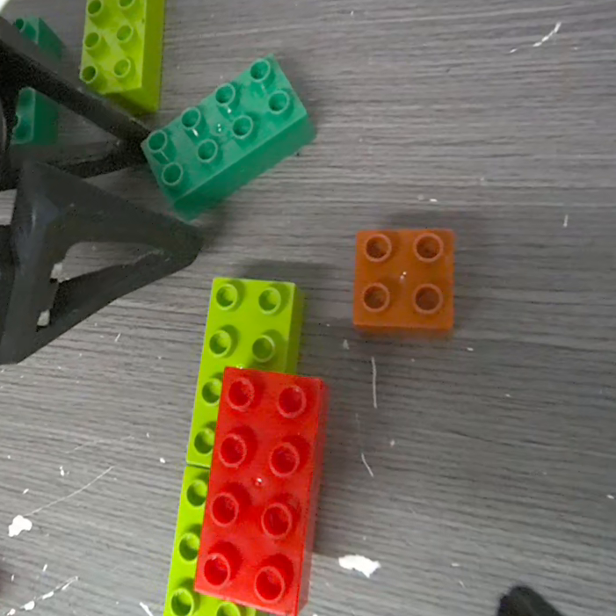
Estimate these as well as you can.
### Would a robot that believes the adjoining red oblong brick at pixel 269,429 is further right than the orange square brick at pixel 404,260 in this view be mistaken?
Yes.

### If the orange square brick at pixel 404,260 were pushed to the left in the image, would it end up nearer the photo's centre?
Yes.

